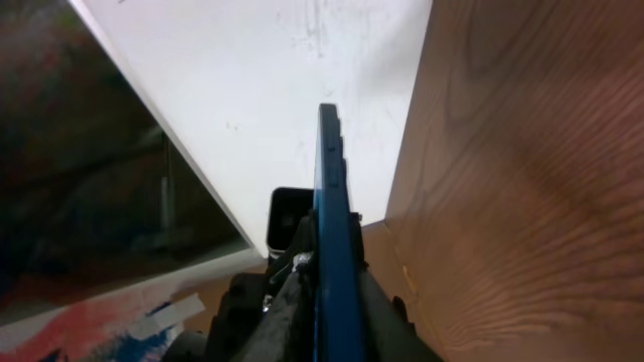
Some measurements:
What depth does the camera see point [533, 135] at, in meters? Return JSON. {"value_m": 0.295}
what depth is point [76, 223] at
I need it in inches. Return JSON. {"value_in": 36.2}
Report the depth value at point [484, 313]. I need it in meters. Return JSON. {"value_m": 0.488}
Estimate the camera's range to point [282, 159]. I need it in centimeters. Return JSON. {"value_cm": 55.2}
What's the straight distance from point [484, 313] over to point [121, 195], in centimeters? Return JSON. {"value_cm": 95.0}
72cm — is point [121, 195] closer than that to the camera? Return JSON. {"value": false}
